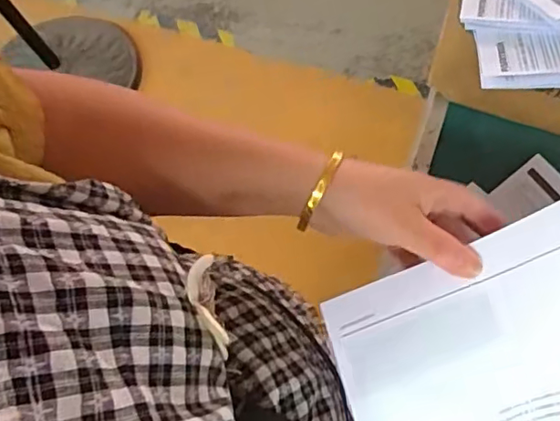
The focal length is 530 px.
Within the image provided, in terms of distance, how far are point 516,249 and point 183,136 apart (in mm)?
225

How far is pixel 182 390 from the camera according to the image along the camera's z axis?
0.247 metres

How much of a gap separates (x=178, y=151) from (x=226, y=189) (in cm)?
3.9

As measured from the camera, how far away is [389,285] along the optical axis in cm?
35.7

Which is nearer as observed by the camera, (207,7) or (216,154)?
(216,154)

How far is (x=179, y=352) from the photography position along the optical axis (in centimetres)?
24.8

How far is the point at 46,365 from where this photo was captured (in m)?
0.197

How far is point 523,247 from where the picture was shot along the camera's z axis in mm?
322

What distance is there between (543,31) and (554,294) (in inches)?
11.39

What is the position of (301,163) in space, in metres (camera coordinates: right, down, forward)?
(0.016, -0.033, 0.359)

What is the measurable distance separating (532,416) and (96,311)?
0.254 metres

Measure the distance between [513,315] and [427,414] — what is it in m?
0.079

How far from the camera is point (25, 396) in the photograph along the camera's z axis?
189 millimetres

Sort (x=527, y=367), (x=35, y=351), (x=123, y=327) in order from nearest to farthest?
(x=35, y=351), (x=123, y=327), (x=527, y=367)

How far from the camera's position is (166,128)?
1.169ft

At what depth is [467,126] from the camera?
0.641 metres

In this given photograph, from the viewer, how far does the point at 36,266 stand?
0.702ft

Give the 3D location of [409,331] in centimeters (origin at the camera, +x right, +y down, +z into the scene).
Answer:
(8.4, 7.5, 34.3)

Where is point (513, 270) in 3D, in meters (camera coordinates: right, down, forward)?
(0.149, 0.038, 0.328)

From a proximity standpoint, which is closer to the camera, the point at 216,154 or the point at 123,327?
the point at 123,327

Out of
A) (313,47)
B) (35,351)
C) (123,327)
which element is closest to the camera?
(35,351)

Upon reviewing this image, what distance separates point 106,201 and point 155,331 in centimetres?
7.4

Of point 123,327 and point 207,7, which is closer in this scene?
point 123,327
